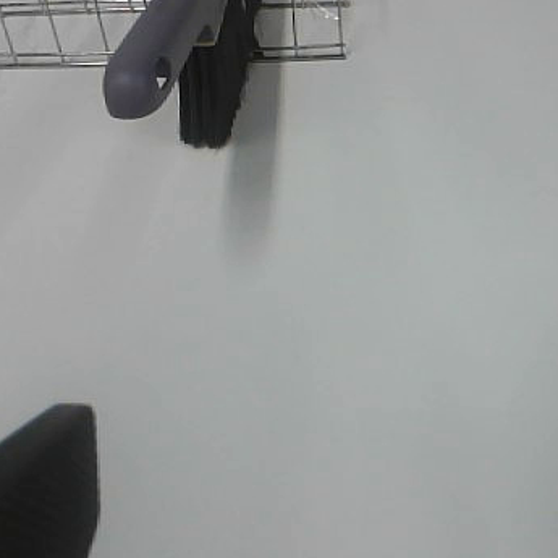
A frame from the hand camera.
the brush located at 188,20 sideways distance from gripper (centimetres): left: 9
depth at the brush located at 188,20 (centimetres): 45
